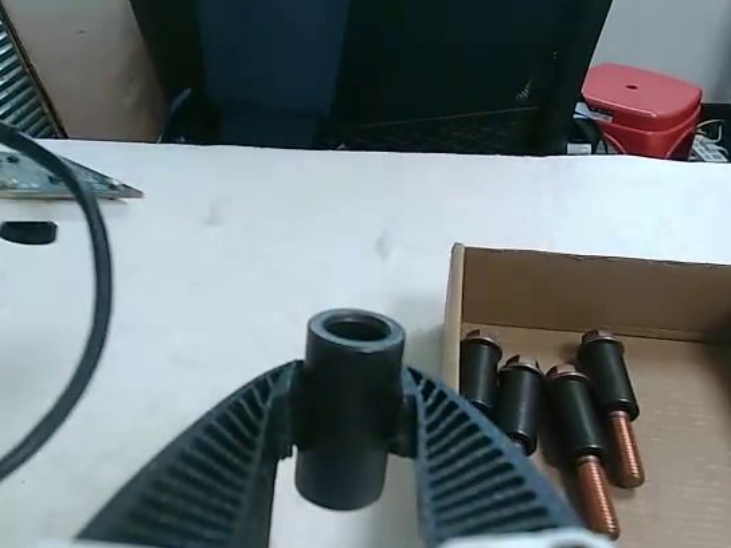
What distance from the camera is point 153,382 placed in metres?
0.28

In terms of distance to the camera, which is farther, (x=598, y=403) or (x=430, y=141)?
(x=430, y=141)

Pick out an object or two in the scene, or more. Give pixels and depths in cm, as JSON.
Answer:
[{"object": "red container", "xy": [640, 98], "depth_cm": 127.7}, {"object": "black sleeve", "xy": [351, 400], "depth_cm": 12.2}]

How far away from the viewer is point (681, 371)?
0.28 meters

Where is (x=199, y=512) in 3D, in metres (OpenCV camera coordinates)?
(-0.024, 0.034, 0.087)

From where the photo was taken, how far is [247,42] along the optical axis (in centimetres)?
47.0

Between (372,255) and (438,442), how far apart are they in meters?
0.26

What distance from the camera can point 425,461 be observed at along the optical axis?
0.330 ft

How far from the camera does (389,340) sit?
0.408 feet

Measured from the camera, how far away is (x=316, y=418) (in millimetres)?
126

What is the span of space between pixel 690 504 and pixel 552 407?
2.35 inches

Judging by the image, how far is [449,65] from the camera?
2.023ft

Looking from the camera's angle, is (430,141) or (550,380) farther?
(430,141)

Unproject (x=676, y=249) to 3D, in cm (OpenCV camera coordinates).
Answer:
(18.4, -1.5, 35.9)

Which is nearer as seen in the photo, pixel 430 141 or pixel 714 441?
pixel 714 441

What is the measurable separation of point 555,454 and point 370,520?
80mm

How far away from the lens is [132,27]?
1.52 metres

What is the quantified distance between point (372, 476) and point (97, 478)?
0.16m
